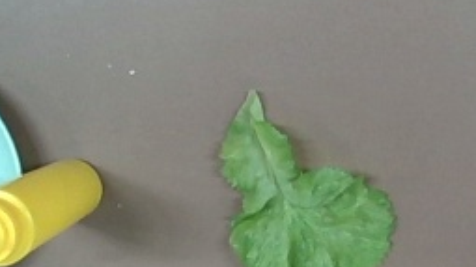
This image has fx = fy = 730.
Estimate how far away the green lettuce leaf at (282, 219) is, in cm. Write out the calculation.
Real span ≈ 9.3 cm
Edge pixels: (246, 266), (322, 169)
Span in pixels = sqrt((322 - 246)^2 + (266 - 169)^2) = 123 px
Depth = focal length * real span / span in pixels = 730 * 9.3 / 123 = 55.2 cm
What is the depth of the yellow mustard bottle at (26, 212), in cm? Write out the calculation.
Real span ≈ 4.3 cm
Edge pixels: (14, 182), (40, 246)
Span in pixels = sqrt((40 - 14)^2 + (246 - 182)^2) = 69 px
Depth = focal length * real span / span in pixels = 730 * 4.3 / 69 = 45.5 cm
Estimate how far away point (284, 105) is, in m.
0.550
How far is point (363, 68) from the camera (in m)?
0.543
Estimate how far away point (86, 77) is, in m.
0.552
